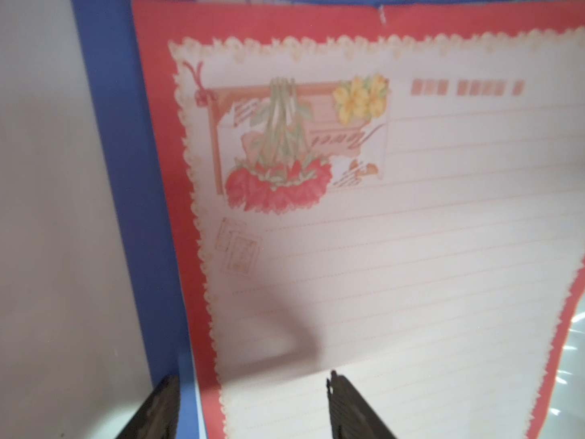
**How much should the hand move in the plane normal to the approach direction to point right at the red-bordered sheet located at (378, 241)?
A) right: 4.4 cm, up: 4.4 cm
B) left: 4.4 cm, down: 4.4 cm
C) left: 4.4 cm, up: 4.4 cm
D) right: 4.4 cm, down: 4.4 cm**
A

**How far ahead of the fingertips is the red-bordered sheet, measured along the gripper's pointing direction?**
2.2 cm.

